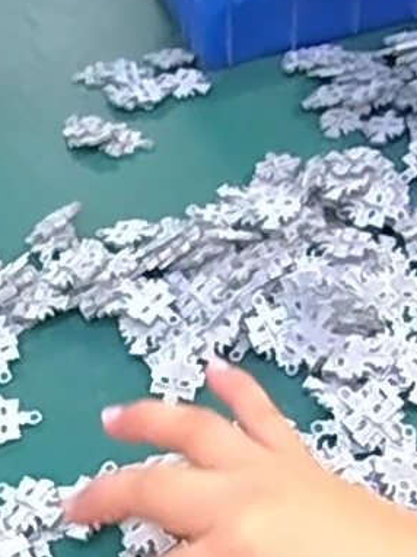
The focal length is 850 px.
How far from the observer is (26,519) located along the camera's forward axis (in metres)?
0.356

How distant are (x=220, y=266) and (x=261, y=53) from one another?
218mm

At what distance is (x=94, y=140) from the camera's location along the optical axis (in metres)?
0.540

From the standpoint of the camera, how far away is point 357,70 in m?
0.570

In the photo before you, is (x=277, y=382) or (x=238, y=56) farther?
(x=238, y=56)

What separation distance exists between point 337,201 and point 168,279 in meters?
0.104

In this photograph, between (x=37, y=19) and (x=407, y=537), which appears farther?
(x=37, y=19)

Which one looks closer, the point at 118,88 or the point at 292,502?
the point at 292,502

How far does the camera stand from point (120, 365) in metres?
0.424

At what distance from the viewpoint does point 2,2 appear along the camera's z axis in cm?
68.3

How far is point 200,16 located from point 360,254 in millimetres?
225

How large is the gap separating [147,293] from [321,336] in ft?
0.304

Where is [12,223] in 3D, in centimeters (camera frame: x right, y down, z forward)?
(-11.7, -3.2, 50.0)

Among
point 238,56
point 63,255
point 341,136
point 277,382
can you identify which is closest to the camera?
point 277,382

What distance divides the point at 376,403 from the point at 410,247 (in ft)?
0.370

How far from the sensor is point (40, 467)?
381mm

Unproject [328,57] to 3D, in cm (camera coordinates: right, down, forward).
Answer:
(8.1, -14.9, 58.4)

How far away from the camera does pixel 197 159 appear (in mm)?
534

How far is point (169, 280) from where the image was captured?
444 millimetres

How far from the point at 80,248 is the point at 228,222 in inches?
3.33

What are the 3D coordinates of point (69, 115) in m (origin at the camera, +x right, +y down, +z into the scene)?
(-0.093, -0.108, 0.568)

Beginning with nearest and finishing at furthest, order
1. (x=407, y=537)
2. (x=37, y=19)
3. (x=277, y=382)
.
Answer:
(x=407, y=537), (x=277, y=382), (x=37, y=19)

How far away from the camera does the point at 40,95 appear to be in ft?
1.948
